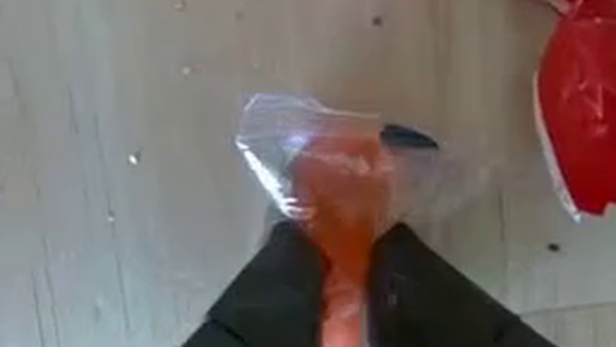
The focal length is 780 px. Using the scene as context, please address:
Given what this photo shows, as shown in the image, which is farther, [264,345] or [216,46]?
[216,46]

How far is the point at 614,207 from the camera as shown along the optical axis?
4.29 inches

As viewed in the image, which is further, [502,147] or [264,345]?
[502,147]

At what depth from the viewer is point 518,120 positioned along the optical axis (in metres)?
0.10

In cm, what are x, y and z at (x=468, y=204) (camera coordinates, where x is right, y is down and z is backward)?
(2.2, 0.4, -10.8)

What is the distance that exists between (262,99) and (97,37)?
23 mm

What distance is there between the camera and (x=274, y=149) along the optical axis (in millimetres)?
103

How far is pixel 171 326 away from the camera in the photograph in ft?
0.36

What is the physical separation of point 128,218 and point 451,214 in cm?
4.4

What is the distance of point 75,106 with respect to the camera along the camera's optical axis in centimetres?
10.1

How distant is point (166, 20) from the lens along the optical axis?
0.325 ft

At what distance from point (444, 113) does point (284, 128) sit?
22 mm

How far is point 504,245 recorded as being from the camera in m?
0.11

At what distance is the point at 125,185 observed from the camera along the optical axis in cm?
10.4

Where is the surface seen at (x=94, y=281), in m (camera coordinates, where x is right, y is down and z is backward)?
(-0.030, 0.015, -0.107)
